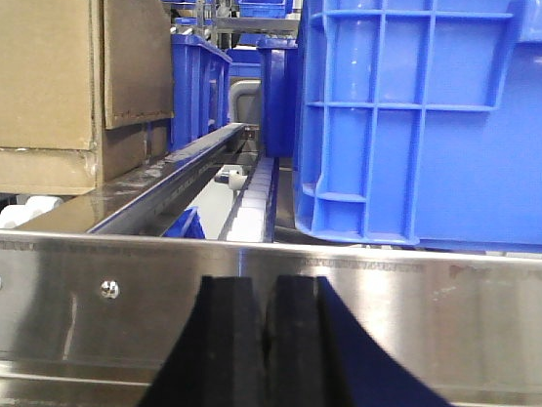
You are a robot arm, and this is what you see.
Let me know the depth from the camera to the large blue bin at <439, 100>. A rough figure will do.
10 inches

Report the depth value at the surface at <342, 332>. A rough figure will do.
4 inches

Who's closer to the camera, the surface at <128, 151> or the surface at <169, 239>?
the surface at <169, 239>

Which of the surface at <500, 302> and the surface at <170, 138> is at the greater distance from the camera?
the surface at <170, 138>

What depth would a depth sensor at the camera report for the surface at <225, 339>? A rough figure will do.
3 inches

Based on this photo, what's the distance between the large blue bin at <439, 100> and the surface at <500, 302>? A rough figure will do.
4 inches

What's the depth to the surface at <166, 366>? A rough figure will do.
3 inches

